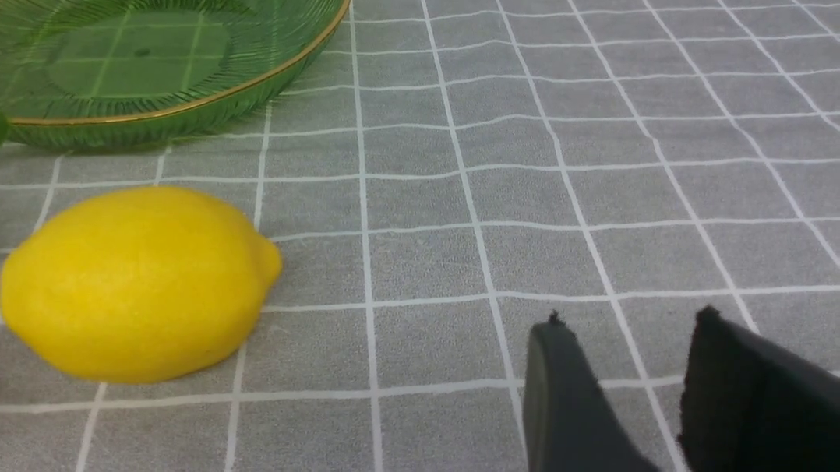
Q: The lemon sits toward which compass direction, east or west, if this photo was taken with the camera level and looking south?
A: east
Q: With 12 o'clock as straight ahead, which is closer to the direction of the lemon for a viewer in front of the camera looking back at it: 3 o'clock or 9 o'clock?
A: 3 o'clock
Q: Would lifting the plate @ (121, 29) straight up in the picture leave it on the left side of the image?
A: yes
